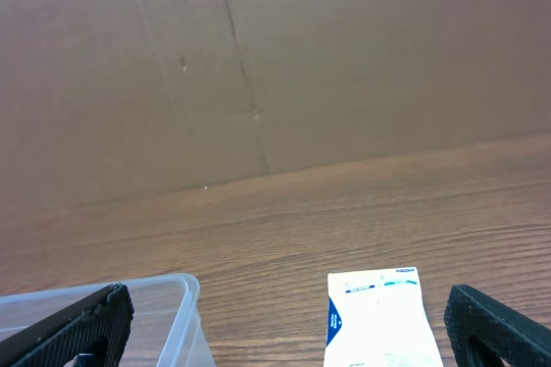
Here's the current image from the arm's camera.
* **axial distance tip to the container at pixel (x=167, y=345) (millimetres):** 67
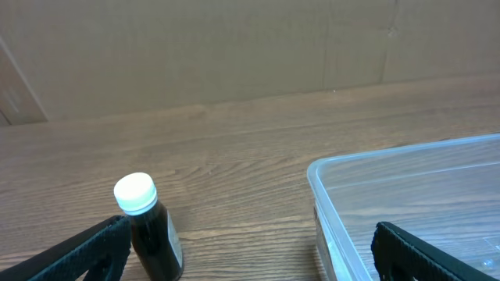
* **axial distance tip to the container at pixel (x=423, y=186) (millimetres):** 147
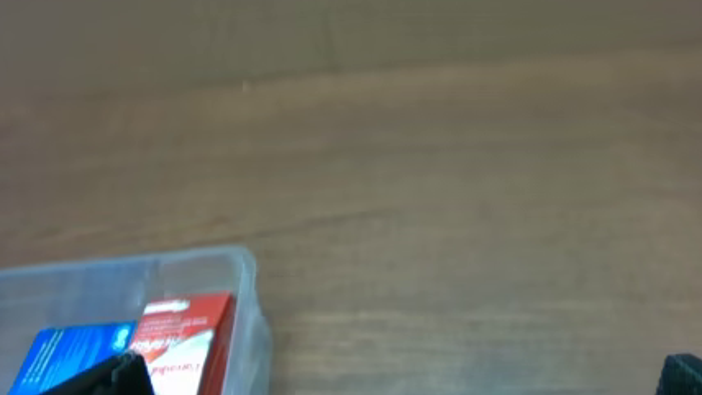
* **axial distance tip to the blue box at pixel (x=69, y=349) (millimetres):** 248
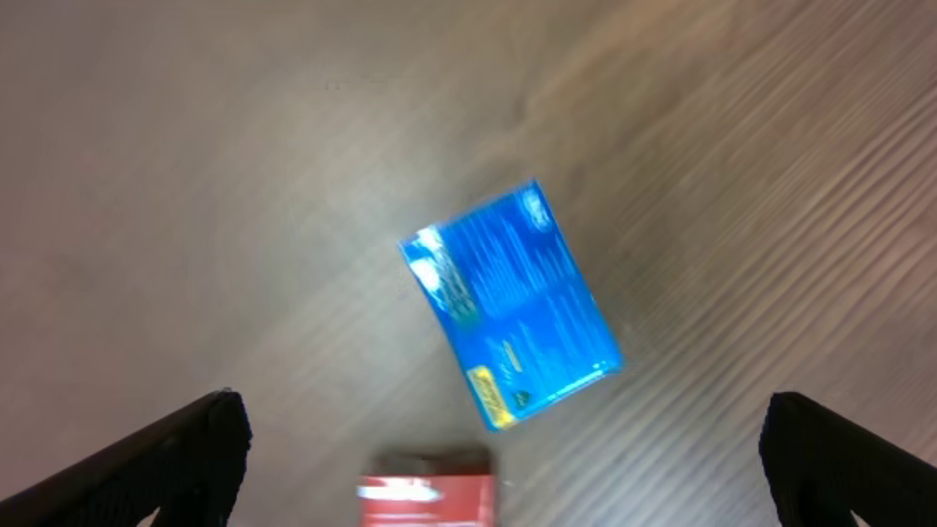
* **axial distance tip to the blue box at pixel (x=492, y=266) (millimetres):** 185
